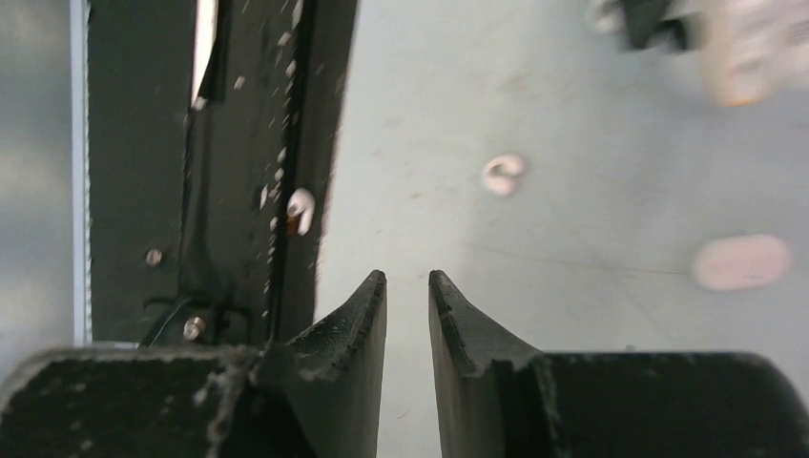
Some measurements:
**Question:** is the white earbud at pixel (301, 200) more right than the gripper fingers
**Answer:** no

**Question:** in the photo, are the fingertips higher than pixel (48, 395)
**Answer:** yes

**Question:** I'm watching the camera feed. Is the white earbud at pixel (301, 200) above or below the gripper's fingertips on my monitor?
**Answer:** above

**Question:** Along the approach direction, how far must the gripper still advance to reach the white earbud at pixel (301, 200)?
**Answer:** 11.7 cm

